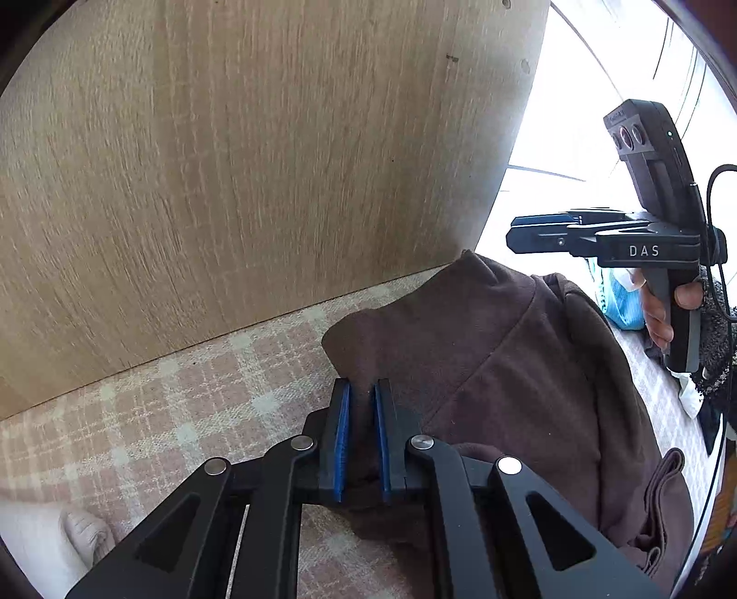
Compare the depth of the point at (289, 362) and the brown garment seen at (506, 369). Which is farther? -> the point at (289, 362)
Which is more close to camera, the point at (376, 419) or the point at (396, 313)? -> the point at (376, 419)
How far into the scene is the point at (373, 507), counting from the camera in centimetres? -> 9.2 cm
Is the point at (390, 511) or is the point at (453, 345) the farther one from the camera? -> the point at (453, 345)
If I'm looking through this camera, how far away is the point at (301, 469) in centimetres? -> 6.5 cm
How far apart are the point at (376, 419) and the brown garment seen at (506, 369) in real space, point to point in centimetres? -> 8.3 cm
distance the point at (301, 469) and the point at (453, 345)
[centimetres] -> 10.1 cm
